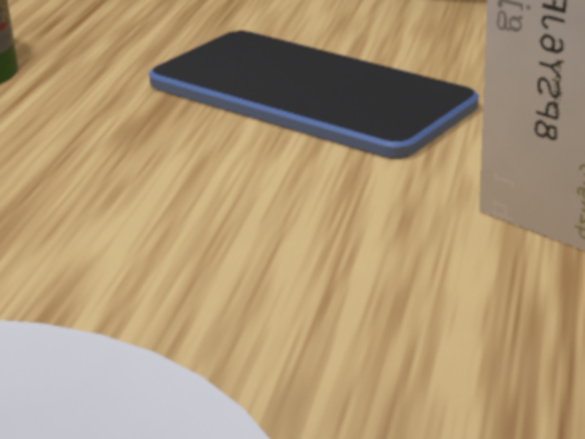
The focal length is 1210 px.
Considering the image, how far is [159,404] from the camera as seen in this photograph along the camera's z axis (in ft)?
1.142

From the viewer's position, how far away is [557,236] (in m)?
0.447

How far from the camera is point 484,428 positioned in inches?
14.08

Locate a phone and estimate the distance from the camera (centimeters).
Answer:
(317, 93), 55.7 centimeters

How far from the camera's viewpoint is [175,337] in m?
0.407

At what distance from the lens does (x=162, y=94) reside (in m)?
0.582

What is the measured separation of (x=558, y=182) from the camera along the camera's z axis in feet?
1.433

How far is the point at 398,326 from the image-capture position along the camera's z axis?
406mm

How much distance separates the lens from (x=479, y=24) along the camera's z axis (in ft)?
2.133
